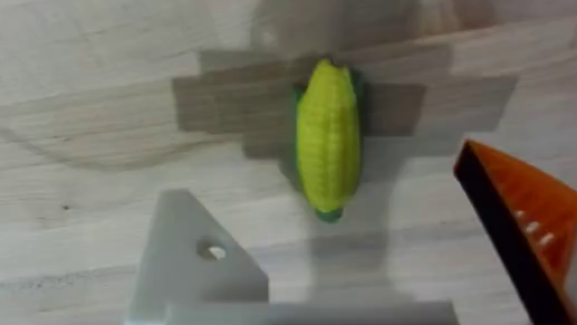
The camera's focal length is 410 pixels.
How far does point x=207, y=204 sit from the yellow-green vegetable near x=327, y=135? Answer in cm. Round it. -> 9 centimeters
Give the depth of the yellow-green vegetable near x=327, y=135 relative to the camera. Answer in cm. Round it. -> 18 centimeters
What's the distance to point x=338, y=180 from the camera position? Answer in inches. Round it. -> 8 inches
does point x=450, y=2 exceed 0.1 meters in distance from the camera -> yep
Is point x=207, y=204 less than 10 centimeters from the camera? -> nope
